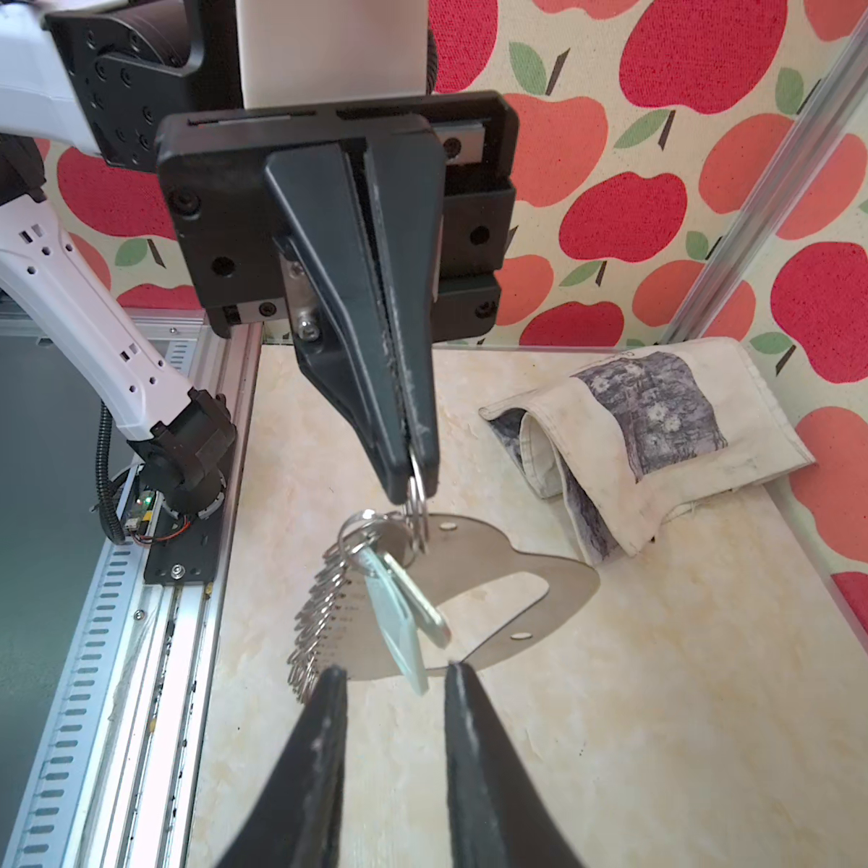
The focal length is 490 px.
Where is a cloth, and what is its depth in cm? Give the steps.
Pixel: (659, 429)
Edge pixels: (536, 492), (761, 376)
Span in the image = sqrt((761 - 536)^2 + (492 - 376)^2) = 253 px
Actual span: about 35.1 cm
Depth = focal length * actual span / span in the image = 490 * 35.1 / 253 = 68.0 cm
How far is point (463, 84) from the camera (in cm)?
56.5
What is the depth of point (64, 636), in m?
0.474
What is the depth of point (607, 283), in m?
0.787
